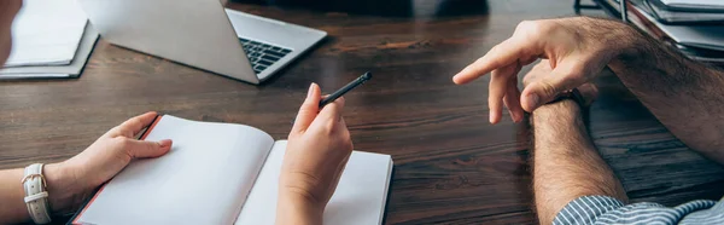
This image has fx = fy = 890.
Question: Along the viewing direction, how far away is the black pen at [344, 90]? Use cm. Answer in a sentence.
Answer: The camera is separated from the black pen at [344, 90] by 112 centimeters.

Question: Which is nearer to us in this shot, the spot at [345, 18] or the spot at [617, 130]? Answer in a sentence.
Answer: Comparing the spot at [345, 18] and the spot at [617, 130], the smaller distance from the camera belongs to the spot at [617, 130].

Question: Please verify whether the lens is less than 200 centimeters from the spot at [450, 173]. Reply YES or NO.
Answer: YES

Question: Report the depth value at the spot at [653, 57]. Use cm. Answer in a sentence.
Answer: The depth of the spot at [653, 57] is 127 centimeters.

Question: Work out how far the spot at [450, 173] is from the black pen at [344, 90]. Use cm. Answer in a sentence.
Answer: distance from the spot at [450, 173] to the black pen at [344, 90] is roughly 19 centimeters

